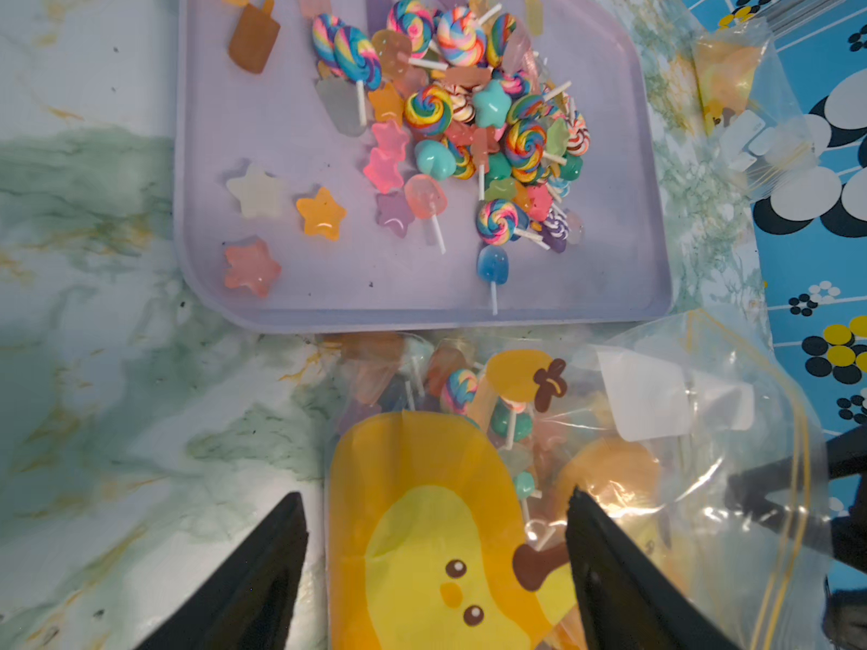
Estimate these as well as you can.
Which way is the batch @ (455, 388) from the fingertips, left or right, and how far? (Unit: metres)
right 0.012 m
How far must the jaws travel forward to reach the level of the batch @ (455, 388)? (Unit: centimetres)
approx. 6.7 cm
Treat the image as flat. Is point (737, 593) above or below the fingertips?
below
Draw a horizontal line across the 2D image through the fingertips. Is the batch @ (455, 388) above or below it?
above
